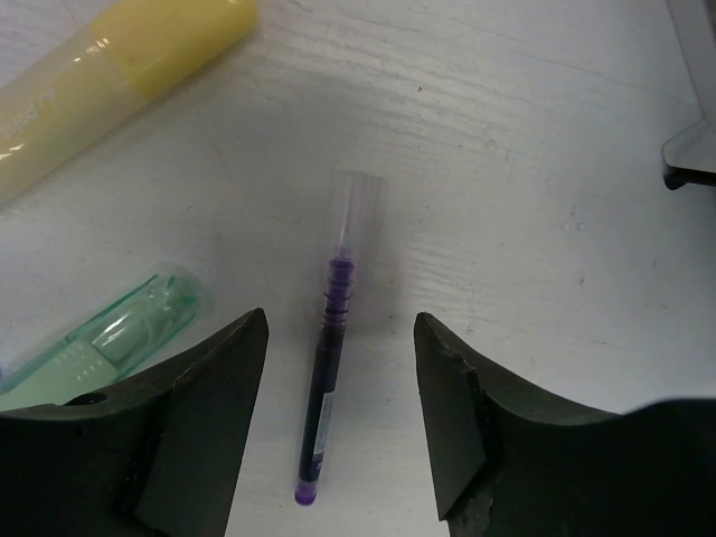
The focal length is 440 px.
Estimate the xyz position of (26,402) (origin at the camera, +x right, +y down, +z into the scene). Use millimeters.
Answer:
(-118, 45, 154)

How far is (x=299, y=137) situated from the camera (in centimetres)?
14.5

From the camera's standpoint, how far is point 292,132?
0.472ft

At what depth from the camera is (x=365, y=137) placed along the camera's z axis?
5.78 inches

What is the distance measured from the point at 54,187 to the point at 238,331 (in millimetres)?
83

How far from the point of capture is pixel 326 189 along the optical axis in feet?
0.50

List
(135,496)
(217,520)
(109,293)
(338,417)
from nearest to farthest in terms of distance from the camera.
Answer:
(135,496) < (217,520) < (109,293) < (338,417)

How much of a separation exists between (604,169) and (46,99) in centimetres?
18.2

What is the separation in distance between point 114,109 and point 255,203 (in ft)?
0.16

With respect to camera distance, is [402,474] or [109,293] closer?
[109,293]

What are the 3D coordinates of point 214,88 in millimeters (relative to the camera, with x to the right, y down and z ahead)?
(-45, -59, 137)

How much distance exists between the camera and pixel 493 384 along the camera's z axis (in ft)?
0.28

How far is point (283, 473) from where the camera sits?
19.0 centimetres

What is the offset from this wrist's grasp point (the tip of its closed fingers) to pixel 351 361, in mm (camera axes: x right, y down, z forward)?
(4, 18, 25)

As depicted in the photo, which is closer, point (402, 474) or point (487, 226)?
point (487, 226)

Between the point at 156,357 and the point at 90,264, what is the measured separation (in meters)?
0.04

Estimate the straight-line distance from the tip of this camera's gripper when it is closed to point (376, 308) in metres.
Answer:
0.02

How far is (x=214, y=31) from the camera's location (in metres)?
0.12

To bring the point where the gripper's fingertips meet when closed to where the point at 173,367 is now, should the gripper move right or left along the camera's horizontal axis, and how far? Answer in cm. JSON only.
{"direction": "left", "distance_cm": 3.4}

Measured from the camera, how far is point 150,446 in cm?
6.7

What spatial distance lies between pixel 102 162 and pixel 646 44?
0.605 feet

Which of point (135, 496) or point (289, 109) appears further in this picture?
point (289, 109)

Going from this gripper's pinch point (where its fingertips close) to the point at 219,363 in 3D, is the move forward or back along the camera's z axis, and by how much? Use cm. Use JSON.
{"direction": "back", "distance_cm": 4.9}

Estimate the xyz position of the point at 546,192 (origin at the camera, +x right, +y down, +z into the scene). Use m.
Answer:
(0.069, -0.030, 0.160)

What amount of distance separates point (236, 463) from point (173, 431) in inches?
1.82

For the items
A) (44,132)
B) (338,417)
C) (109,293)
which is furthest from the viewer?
(338,417)

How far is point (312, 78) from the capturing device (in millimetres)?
139
